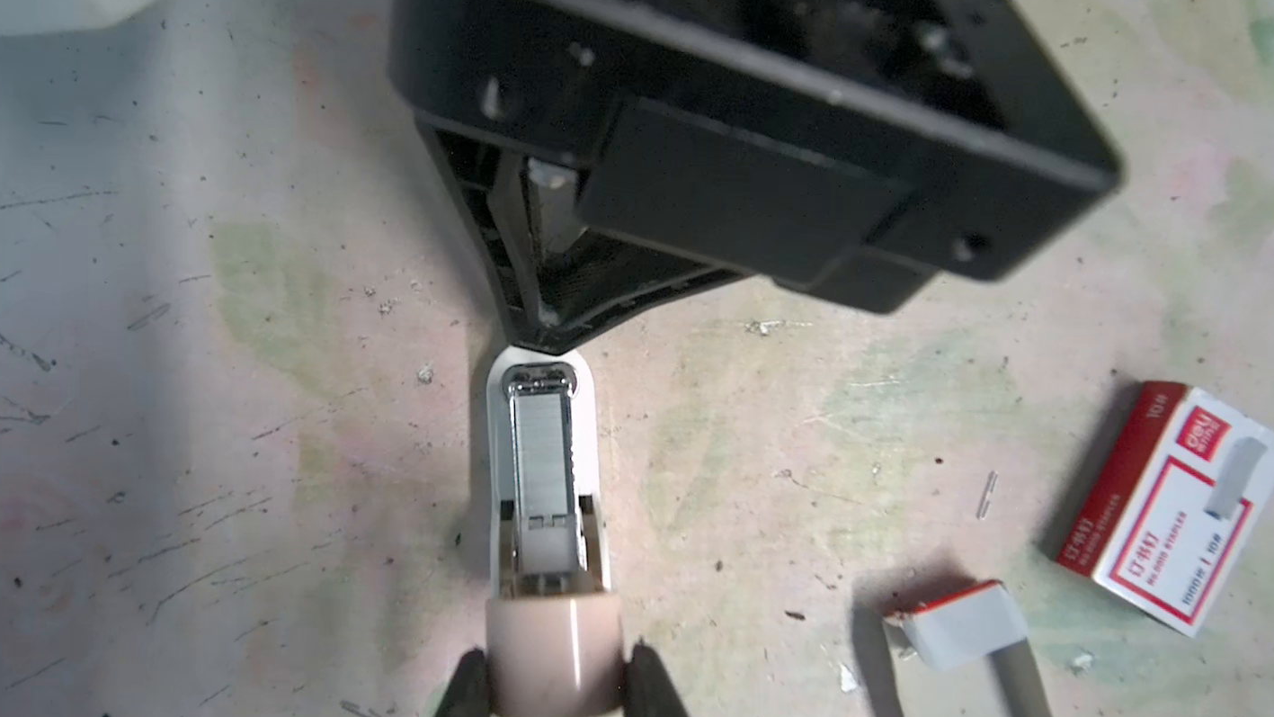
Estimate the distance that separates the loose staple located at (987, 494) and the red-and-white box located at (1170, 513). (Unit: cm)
3.8 centimeters
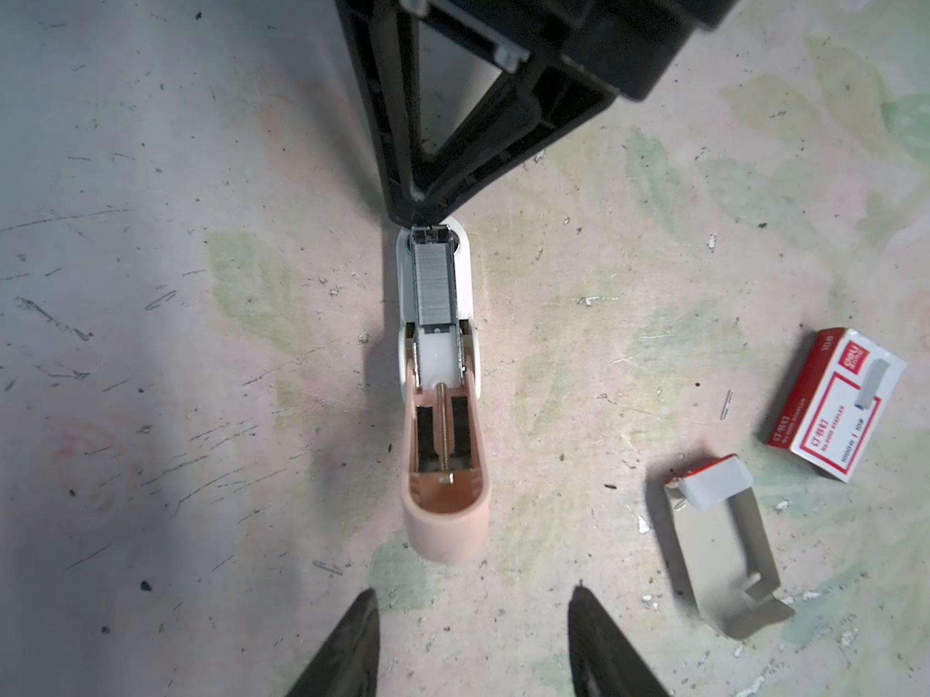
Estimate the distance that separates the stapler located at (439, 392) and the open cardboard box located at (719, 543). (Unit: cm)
14.2 centimeters
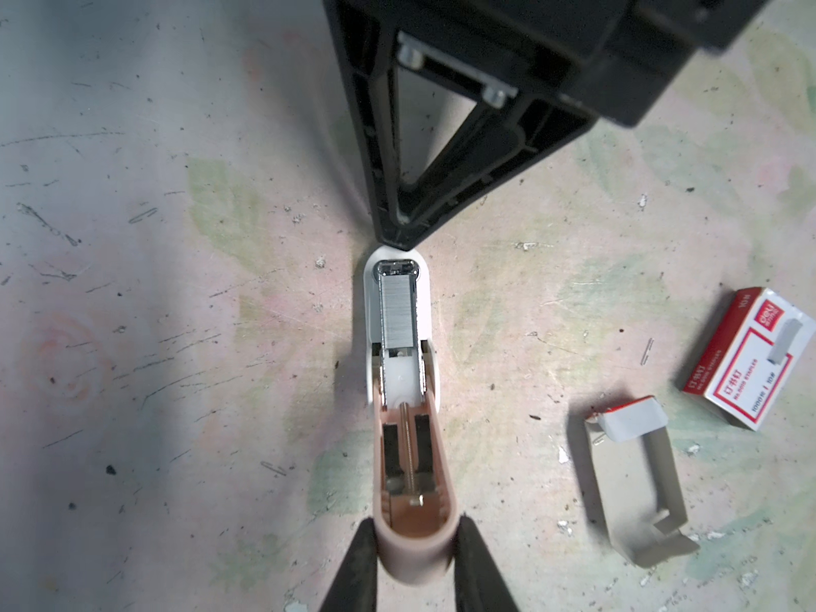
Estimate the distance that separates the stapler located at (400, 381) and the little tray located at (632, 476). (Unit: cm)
12.2 centimeters
